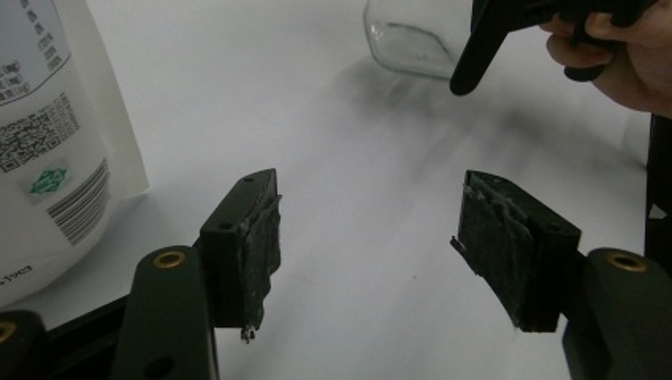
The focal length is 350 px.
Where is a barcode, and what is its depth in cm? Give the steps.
Pixel: (75, 214)
Endpoints: (60, 228), (109, 186)
Apparent size = sqrt((109 - 60)**2 + (228 - 186)**2) = 65 px
Actual size ~ 2.1 cm
Distance = focal length * actual size / apparent size = 350 * 2.1 / 65 = 11.3 cm
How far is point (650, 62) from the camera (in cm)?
22.5
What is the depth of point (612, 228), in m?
0.274
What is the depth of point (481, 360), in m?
0.176
